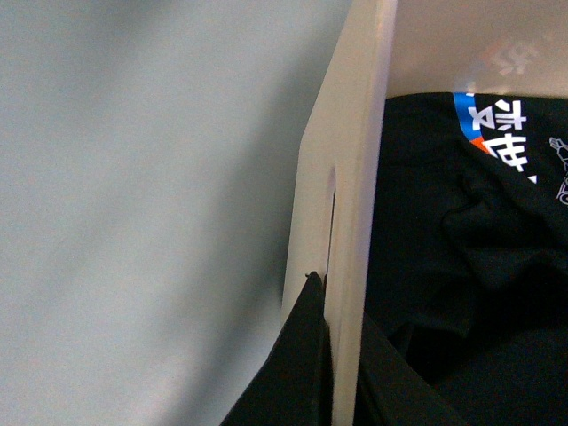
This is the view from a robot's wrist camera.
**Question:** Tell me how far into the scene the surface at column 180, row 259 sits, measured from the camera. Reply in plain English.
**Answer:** The camera sees the surface at column 180, row 259 at a depth of 303 mm.

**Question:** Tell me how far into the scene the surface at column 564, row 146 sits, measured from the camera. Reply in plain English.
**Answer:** The camera sees the surface at column 564, row 146 at a depth of 246 mm.

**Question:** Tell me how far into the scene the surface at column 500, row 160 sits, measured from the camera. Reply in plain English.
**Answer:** The camera sees the surface at column 500, row 160 at a depth of 249 mm.

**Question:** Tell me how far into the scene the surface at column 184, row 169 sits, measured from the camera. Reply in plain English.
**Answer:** The camera sees the surface at column 184, row 169 at a depth of 308 mm.

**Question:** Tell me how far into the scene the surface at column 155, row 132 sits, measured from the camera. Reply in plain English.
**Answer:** The camera sees the surface at column 155, row 132 at a depth of 307 mm.

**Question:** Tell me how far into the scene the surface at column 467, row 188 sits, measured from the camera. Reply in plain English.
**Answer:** The camera sees the surface at column 467, row 188 at a depth of 249 mm.

